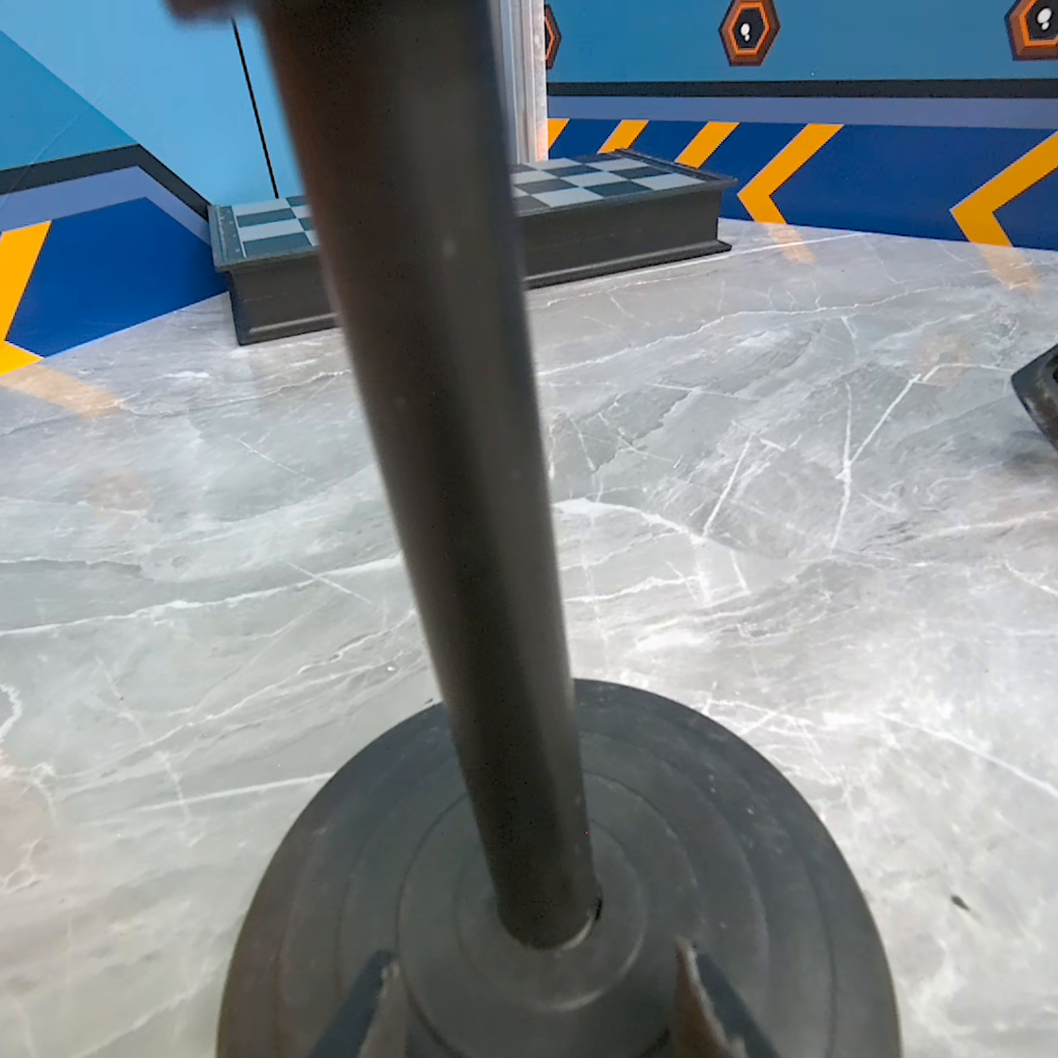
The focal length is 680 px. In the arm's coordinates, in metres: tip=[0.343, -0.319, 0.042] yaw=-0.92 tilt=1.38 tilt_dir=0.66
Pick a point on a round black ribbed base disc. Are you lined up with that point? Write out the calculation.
Round black ribbed base disc: at (538, 1037)
Where the gripper would land, going straight down: (543, 992)
Offset right in the picture ≈ -0.001 m
Offset up in the picture ≈ -0.004 m
Picture right, in the arm's axes = (cos(yaw), sin(yaw)) = (cos(-0.92), sin(-0.92)) = (0.606, -0.796)
Picture up, in the arm's axes = (-sin(yaw), cos(yaw)) = (0.796, 0.606)
Move = offset right * picture right + offset up * picture up = -0.001 * (0.606, -0.796) + (-0.004) * (0.796, 0.606) = (-0.004, -0.002) m
Target = tip + move = (0.343, -0.319) + (-0.004, -0.002) = (0.339, -0.321) m
Length of the move = sqrt((-0.004)^2 + (-0.002)^2) = 0.004 m
Lined up (within 0.02 m)? 0.004 < 0.02, so yes
